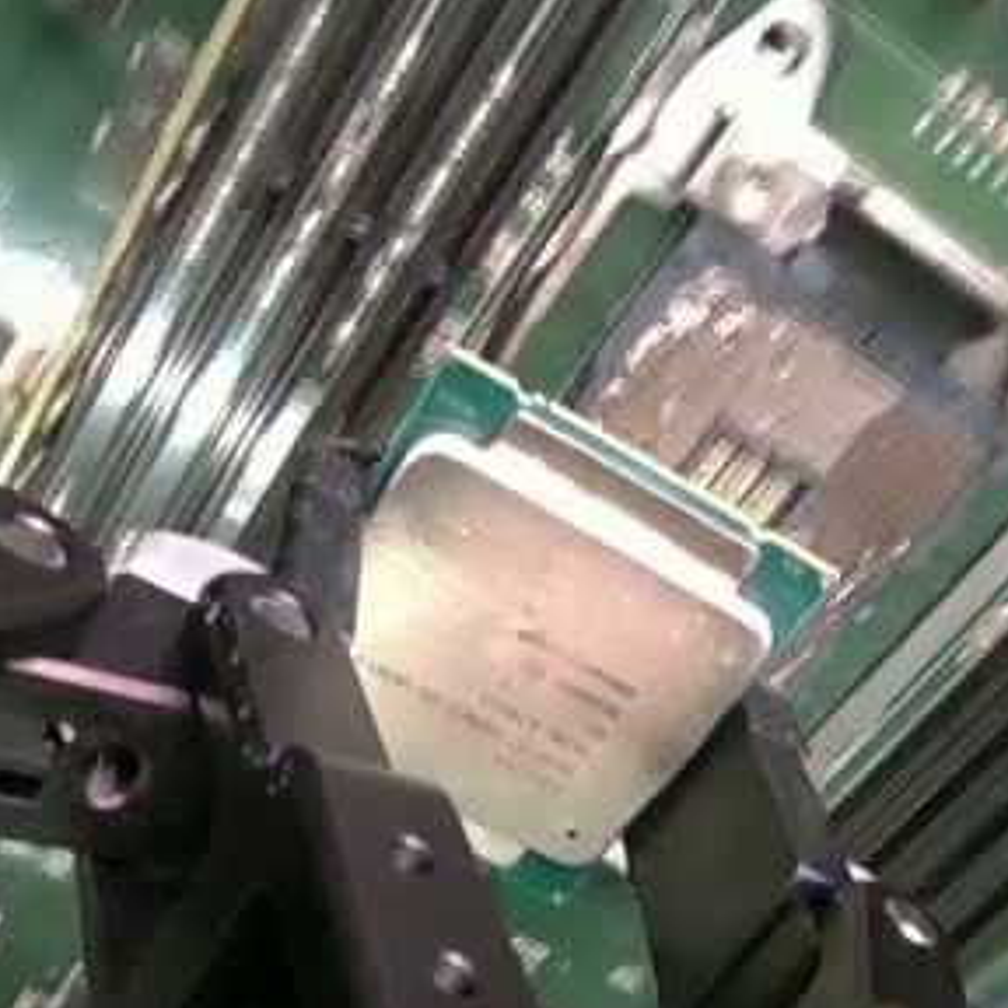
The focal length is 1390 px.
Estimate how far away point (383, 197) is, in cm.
15.8
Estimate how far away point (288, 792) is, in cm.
9.2
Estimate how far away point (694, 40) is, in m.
0.15
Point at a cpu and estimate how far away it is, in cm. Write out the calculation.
Position in the image: (561, 663)
Endpoints: (366, 522), (711, 730)
Span in the image = √((711 - 366)² + (730 - 522)²) = 403 px
Actual span ≈ 4.3 cm
Depth = focal length × actual span / span in the image = 1390 × 4.3 / 403 = 14.8 cm
